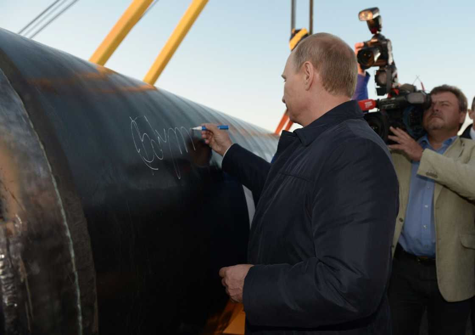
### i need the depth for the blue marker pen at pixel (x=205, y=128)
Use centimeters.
It's roughly 241 centimeters from the lens.

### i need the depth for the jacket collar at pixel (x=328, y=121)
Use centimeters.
It's roughly 181 centimeters from the lens.

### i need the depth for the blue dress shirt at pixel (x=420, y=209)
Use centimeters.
It's roughly 267 centimeters from the lens.

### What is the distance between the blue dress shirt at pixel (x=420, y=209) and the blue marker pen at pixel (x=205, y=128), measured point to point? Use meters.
Somewhere around 0.93 meters.

